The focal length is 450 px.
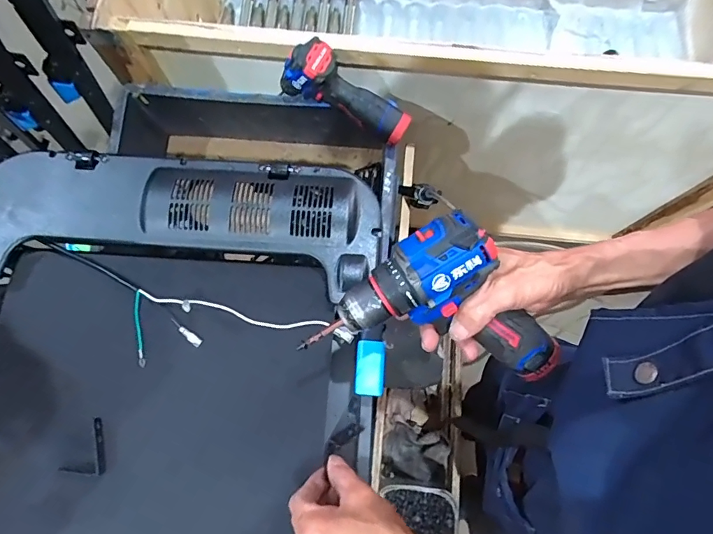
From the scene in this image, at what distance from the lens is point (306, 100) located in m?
0.740

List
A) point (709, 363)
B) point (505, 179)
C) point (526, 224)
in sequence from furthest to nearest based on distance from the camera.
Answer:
point (526, 224)
point (505, 179)
point (709, 363)

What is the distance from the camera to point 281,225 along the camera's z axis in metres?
0.509

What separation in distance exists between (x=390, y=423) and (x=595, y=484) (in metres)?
0.472

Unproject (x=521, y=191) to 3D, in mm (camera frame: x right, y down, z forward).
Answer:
(417, -189, 1125)

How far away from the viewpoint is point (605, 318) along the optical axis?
33.7cm

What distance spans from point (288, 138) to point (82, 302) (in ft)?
1.679

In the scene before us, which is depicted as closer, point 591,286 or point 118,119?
point 591,286

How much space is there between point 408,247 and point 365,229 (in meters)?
0.154

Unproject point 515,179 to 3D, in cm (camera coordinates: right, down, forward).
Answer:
(37.9, -20.9, 106.2)

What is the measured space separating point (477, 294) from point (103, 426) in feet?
1.356

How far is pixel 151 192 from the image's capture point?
529 mm

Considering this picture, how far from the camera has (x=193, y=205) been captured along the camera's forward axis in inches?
20.10

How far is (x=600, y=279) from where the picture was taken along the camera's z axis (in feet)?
1.313

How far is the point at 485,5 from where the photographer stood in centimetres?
123.9

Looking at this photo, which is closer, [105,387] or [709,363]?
[709,363]

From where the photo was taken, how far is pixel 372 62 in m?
0.692

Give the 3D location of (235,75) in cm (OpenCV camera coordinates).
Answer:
(-21.3, -33.9, 78.7)

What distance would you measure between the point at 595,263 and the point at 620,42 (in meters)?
1.324

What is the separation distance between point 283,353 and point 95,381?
0.207 m

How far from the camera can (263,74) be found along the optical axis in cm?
78.0

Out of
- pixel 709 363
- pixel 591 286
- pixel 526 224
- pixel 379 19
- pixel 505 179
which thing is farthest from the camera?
pixel 526 224

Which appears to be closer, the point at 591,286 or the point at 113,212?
the point at 591,286
